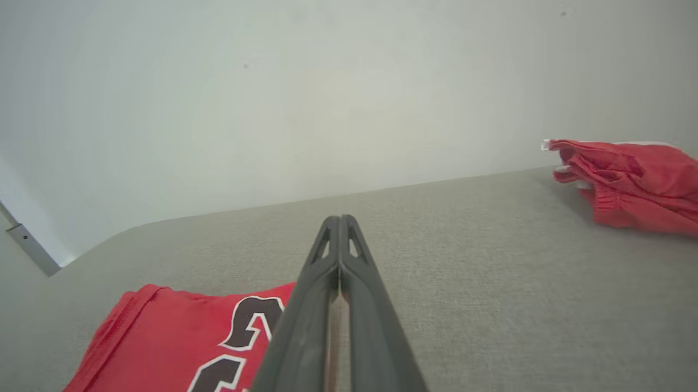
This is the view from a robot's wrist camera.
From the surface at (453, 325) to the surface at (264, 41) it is 590 mm.
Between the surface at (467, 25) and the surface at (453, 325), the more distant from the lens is the surface at (467, 25).
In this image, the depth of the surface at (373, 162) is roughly 607 mm.
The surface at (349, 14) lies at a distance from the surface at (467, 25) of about 210 mm.
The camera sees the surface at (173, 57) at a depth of 561 mm.
